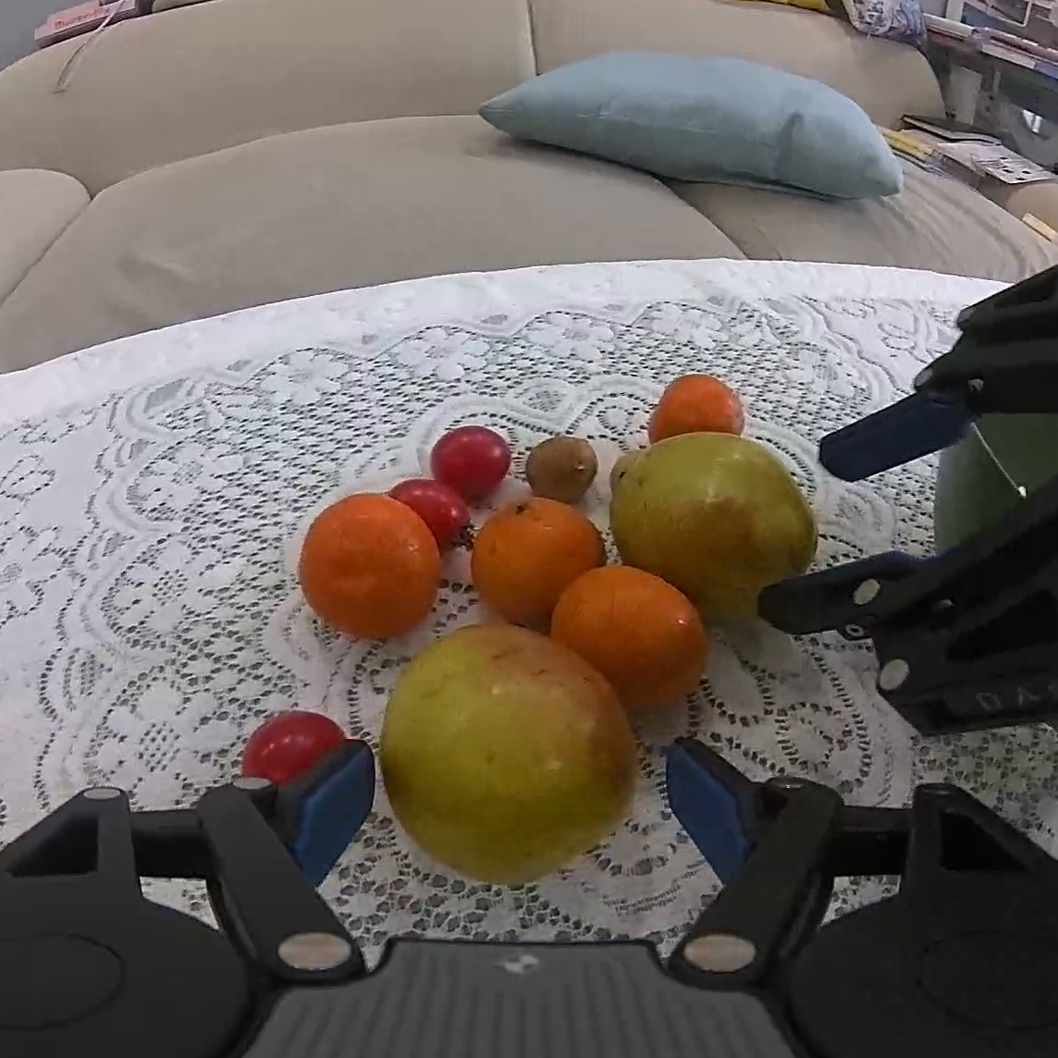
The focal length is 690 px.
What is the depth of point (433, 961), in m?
0.059
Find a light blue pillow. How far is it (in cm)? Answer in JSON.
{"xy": [702, 123], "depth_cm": 57.3}
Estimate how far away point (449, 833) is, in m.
0.149
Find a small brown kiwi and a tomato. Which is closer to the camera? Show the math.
Small brown kiwi: at (562, 469), depth ≈ 26.9 cm
Tomato: at (290, 744), depth ≈ 18.0 cm
Depths: 18.0 < 26.9
Answer: tomato
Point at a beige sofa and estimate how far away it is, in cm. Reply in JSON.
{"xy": [350, 182], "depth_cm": 57.7}
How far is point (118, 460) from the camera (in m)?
0.304
